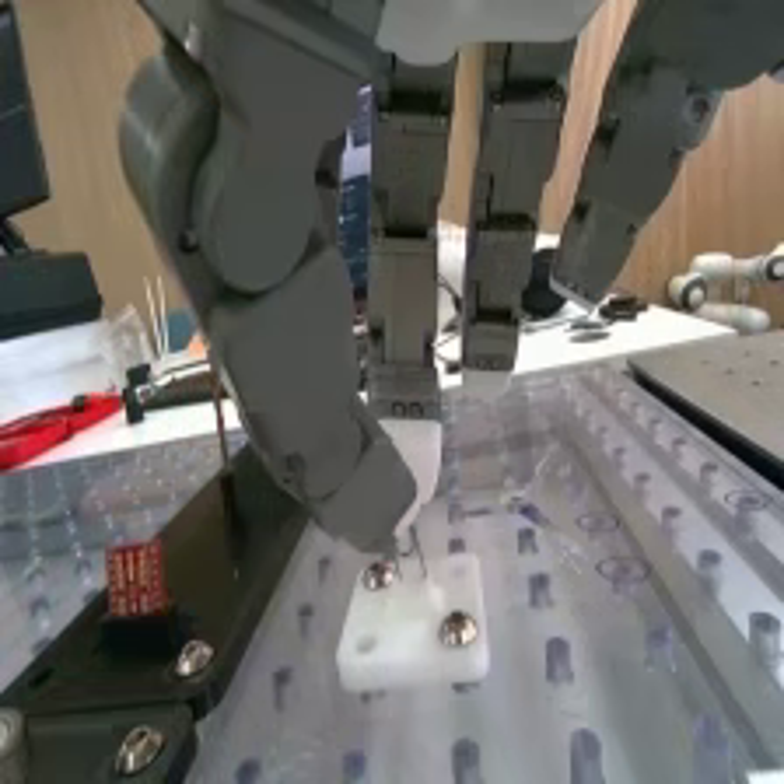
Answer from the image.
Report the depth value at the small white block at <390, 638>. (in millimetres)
Estimated at 129 mm.
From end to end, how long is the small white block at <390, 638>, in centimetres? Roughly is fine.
I make the small white block at <390, 638> about 4 cm.
